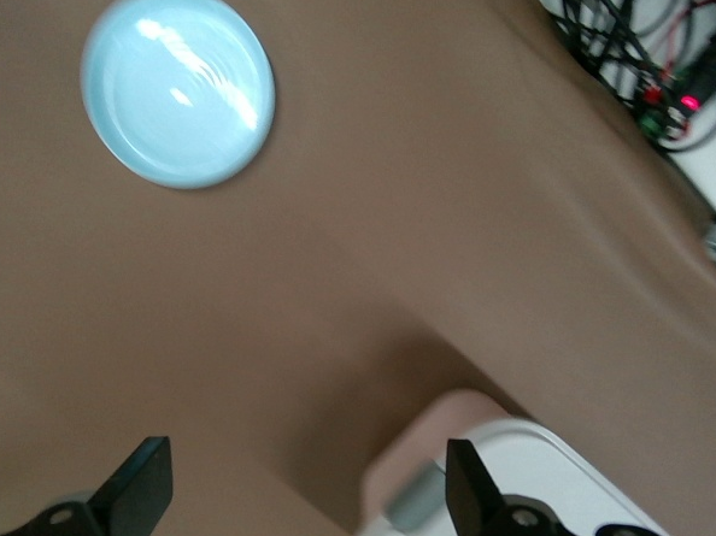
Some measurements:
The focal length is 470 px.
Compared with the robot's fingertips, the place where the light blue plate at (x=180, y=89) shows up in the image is higher.
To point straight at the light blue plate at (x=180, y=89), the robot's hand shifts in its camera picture up.
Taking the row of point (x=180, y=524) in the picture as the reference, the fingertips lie above it.
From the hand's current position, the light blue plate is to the left.
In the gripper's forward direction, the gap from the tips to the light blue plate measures 32.8 centimeters.
